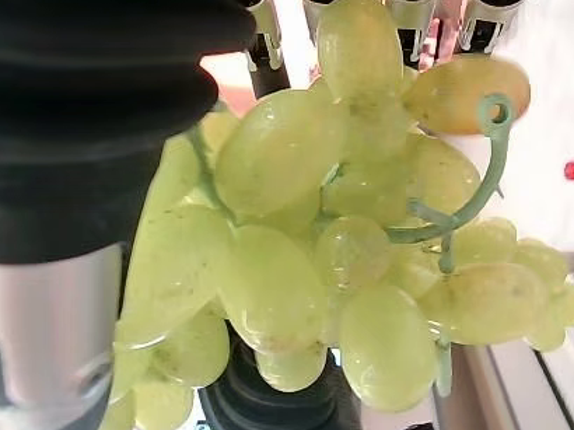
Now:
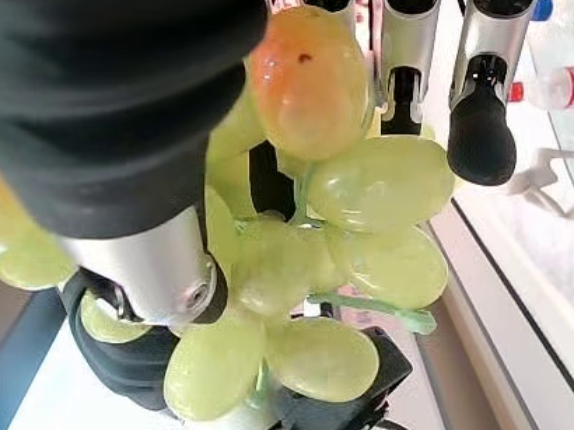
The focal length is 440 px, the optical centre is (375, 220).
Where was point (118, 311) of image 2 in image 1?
moved
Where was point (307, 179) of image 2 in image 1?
moved
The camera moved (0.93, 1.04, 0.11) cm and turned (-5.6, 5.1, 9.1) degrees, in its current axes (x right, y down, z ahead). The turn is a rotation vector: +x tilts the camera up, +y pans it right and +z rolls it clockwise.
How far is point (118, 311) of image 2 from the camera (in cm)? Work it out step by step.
Same point in image 1: it moved, so can't triangulate
Depth by eye ≈ 8.9 cm
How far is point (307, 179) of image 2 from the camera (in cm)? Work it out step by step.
Same point in image 1: it moved, so can't triangulate
Depth by eye ≈ 13.1 cm
